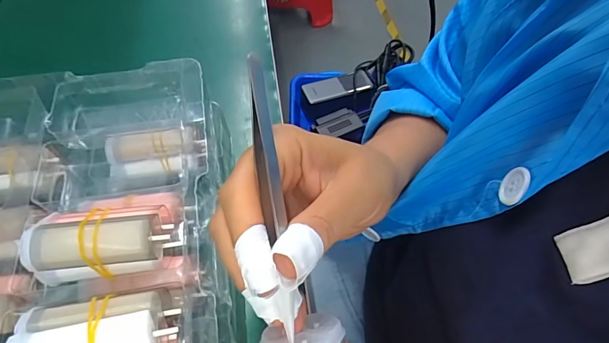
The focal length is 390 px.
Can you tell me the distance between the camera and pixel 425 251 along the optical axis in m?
0.268

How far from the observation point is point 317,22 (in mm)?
1550

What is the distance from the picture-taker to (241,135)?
32.5 cm

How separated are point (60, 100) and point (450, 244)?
283 mm

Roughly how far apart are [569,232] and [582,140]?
0.162 ft

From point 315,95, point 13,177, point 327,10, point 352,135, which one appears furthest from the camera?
point 327,10

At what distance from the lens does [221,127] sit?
29.7cm

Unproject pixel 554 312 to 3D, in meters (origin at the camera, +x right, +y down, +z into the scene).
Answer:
(0.121, 0.068, 0.190)

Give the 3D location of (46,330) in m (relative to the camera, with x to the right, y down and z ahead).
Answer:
(-0.114, 0.070, 0.174)

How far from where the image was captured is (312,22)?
60.65 inches

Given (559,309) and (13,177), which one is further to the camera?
(13,177)

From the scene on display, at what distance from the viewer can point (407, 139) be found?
27.1cm

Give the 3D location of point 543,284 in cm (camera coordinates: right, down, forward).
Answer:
(11.8, 5.6, 19.5)

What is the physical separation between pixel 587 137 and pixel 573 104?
17 mm

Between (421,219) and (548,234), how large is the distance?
0.082m

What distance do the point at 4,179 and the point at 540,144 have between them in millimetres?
327

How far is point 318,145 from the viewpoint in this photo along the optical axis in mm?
192

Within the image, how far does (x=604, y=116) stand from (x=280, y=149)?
132 mm

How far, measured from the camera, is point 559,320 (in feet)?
0.619

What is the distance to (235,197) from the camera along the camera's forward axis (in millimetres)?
162

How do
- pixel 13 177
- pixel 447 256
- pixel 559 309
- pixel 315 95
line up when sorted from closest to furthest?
pixel 559 309 → pixel 447 256 → pixel 13 177 → pixel 315 95

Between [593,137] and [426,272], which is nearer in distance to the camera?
[593,137]

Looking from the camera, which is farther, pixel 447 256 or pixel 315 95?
pixel 315 95
